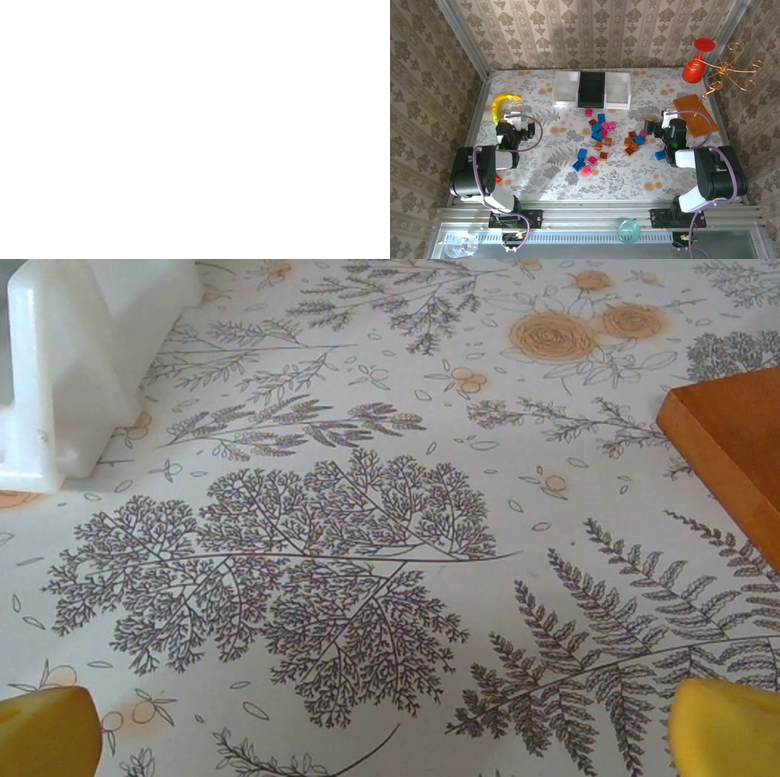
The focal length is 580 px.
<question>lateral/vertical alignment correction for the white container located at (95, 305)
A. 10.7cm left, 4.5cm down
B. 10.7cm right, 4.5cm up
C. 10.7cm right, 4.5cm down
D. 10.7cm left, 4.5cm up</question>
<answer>D.</answer>
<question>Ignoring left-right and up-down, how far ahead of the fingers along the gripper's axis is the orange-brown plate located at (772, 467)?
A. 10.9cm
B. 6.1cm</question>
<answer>A.</answer>
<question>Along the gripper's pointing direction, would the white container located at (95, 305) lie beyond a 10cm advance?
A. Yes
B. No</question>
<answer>A.</answer>
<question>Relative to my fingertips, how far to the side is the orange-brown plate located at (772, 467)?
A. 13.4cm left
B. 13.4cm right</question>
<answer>B.</answer>
